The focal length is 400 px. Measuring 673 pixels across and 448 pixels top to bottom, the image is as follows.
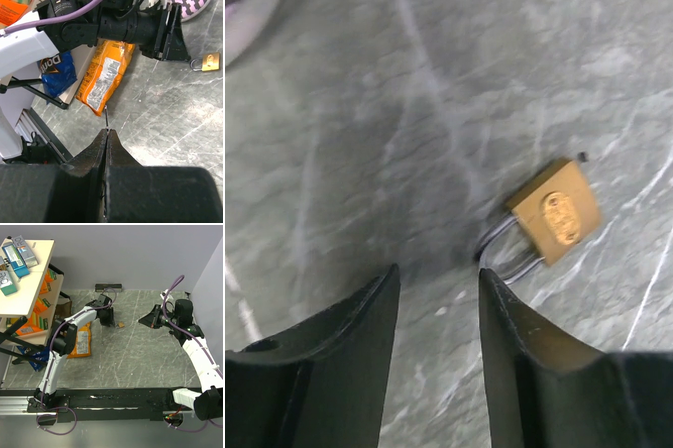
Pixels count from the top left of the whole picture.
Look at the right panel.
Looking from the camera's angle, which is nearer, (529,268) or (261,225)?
(261,225)

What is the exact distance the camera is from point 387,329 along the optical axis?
4.88 inches

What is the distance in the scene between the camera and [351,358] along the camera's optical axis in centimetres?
8.2

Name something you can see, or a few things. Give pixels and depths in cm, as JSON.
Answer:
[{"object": "brass padlock", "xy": [555, 211], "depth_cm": 15.7}]

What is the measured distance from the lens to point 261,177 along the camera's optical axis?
12.3 cm

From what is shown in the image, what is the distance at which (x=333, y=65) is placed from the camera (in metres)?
0.119

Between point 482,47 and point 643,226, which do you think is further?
point 643,226

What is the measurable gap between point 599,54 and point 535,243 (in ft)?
0.254

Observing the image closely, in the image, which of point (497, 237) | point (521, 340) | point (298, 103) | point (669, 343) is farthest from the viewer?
point (669, 343)

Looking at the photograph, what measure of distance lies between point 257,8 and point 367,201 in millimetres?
65

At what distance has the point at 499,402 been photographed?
84mm

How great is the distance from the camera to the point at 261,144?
0.393 ft

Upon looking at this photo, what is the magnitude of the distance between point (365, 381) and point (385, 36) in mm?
99

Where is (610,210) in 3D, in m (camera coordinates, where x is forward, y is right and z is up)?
(0.184, 0.076, 0.006)

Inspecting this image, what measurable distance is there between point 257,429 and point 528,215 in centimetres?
12.1

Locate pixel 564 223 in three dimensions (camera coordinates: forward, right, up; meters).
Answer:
(0.160, 0.047, 0.000)

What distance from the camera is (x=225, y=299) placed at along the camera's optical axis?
133mm

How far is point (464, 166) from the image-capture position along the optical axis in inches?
5.82
